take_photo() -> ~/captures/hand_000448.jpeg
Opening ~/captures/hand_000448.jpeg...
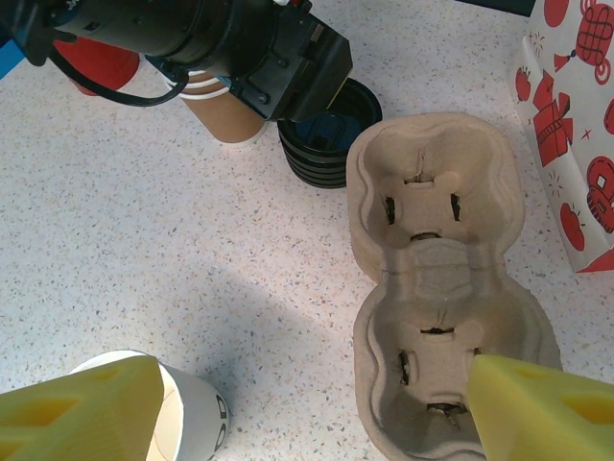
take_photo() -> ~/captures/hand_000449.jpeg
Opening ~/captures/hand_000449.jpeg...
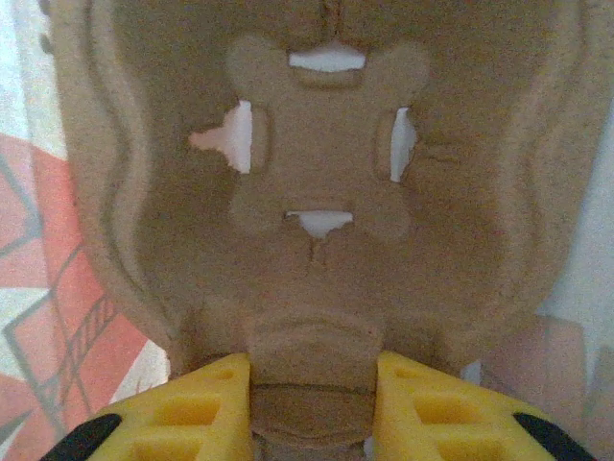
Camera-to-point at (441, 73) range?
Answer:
approx. 8.7 centimeters
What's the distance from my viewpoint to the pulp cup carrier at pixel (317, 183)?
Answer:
approx. 10.2 centimeters
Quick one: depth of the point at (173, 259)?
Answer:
approx. 8.5 centimeters
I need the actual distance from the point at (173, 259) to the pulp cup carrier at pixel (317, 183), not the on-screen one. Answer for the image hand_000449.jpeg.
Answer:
approx. 4.2 centimeters
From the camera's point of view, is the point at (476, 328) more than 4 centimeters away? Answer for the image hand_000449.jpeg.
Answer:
yes
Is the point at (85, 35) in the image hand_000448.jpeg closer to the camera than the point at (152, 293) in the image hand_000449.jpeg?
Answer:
no
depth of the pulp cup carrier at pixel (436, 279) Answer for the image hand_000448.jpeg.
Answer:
approx. 21.4 centimeters
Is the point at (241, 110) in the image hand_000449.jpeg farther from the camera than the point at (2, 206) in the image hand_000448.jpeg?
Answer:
no
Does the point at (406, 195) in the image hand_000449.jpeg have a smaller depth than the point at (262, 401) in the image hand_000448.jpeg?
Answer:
yes
